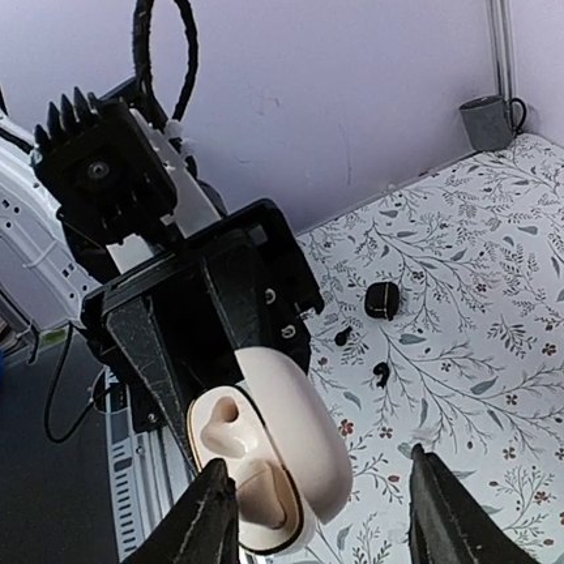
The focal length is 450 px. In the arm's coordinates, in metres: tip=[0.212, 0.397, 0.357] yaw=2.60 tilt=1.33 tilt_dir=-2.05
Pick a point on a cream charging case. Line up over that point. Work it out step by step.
Cream charging case: pixel (276, 436)
Spot straight below the gripper: (323, 477)
Offset right in the picture ≈ -0.011 m
Offset up in the picture ≈ 0.010 m
Picture right, in the arm's axes = (cos(yaw), sin(yaw)) = (cos(2.60), sin(2.60)) = (-0.857, 0.516)
Picture up, in the arm's axes = (-sin(yaw), cos(yaw)) = (-0.516, -0.857)
Move = offset right × picture right + offset up × picture up = -0.011 × (-0.857, 0.516) + 0.010 × (-0.516, -0.857) = (0.004, -0.014) m
Goal = tip + move = (0.212, 0.397) + (0.004, -0.014) = (0.216, 0.383) m
Distance to move = √(0.004² + (-0.014)²) = 0.015 m
Lined up already (within 0.02 m)? 0.015 < 0.02, so yes
